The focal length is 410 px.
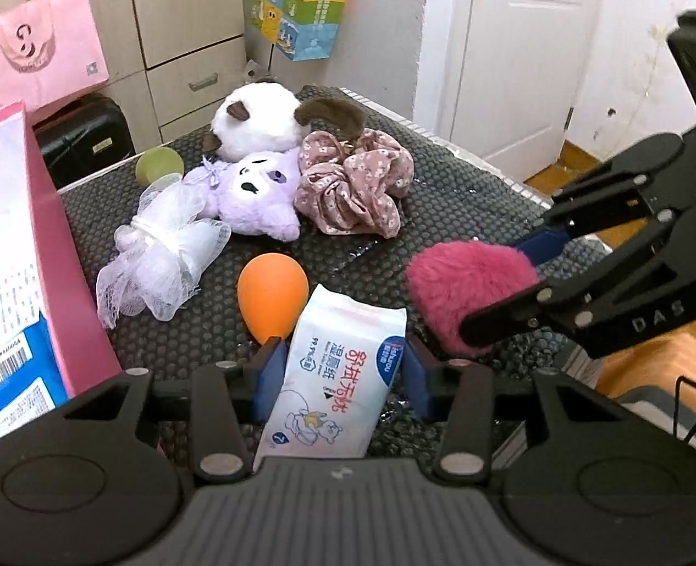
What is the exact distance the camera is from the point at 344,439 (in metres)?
0.150

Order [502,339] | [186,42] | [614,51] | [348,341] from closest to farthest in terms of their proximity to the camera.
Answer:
[348,341]
[502,339]
[186,42]
[614,51]

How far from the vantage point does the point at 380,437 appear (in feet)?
0.638

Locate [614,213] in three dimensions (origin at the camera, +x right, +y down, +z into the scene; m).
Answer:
(0.136, -0.032, 0.175)

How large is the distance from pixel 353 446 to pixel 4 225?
0.334 metres

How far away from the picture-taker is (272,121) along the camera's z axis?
287 mm

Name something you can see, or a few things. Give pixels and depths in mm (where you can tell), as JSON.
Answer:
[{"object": "colourful bag", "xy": [298, 4], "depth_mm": 704}, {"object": "white mesh puff", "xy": [158, 251]}, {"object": "black mat", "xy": [444, 196], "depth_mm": 323}, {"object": "purple plush", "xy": [252, 196], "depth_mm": 261}, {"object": "white-and-brown plush", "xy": [257, 122], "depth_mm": 286}, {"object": "orange sponge", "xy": [272, 295], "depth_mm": 213}]

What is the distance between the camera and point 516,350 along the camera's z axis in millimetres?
224

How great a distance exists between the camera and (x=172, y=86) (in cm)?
99.8

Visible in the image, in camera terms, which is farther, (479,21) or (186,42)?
(186,42)

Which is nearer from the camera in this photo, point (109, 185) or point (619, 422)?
point (619, 422)

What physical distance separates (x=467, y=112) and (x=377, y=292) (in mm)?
850

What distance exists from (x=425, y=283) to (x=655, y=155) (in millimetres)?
142

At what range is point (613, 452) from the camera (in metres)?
0.057

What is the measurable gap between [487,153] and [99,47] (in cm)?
106.6

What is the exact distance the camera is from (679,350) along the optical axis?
46.5 centimetres

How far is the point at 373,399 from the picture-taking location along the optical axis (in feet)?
0.496

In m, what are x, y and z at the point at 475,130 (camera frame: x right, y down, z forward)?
(0.342, -0.400, 1.004)
